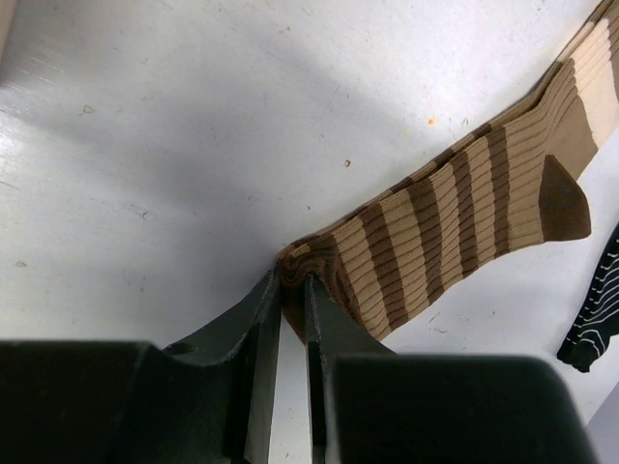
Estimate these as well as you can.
If you stretched a string from the point at (418,331) straight to the point at (326,159), how long would it be?
Options: 8.2 cm | 13.0 cm
13.0 cm
is the point at (110,126) nearer to camera compared to the point at (277,217)
Options: No | Yes
Yes
Depth to the point at (326,159), please.
Options: 7.5 cm | 14.2 cm | 27.0 cm | 51.3 cm
14.2 cm
The point at (521,260) is how far from the camera?
Options: 108.3 cm | 24.6 cm | 51.6 cm
24.6 cm
